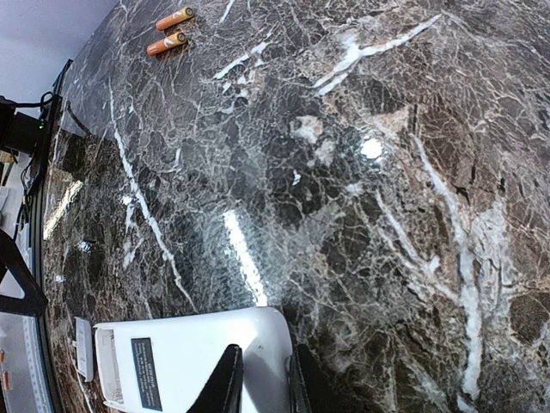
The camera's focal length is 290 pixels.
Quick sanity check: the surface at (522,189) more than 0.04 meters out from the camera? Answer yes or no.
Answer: yes
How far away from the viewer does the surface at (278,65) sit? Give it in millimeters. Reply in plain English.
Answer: From where the picture was taken, the surface at (278,65) is about 140 millimeters away.
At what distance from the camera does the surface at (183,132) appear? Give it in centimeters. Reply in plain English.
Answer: The camera is separated from the surface at (183,132) by 17 centimeters.
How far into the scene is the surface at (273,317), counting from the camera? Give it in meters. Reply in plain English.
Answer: The range from the camera to the surface at (273,317) is 0.10 meters.
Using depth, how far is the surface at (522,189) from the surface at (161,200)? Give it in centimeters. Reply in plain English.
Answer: The estimated distance from the surface at (161,200) to the surface at (522,189) is 17 centimeters.
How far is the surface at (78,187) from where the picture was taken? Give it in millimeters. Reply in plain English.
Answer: From the viewpoint of this photo, the surface at (78,187) is 248 millimeters away.
